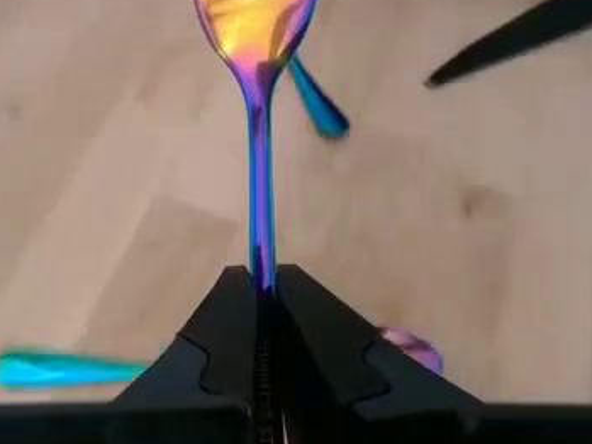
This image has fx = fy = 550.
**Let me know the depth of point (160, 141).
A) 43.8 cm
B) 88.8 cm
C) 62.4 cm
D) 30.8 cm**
D

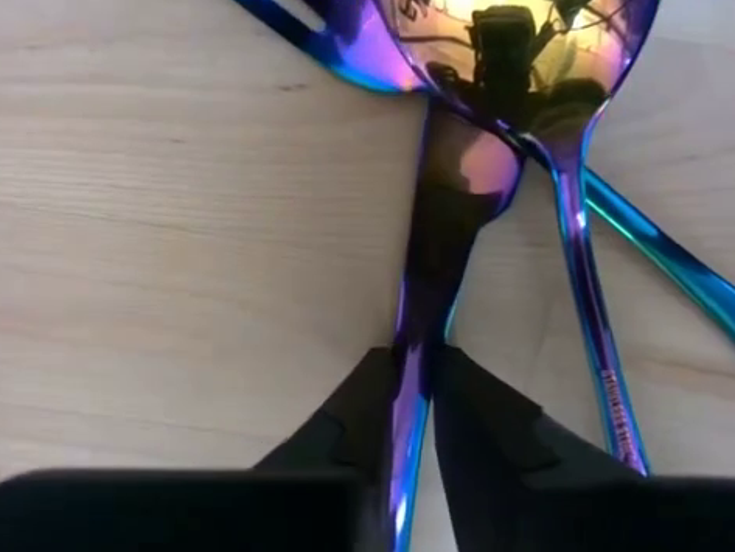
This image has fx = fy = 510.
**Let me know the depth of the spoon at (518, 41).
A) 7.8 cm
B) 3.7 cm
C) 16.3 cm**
A

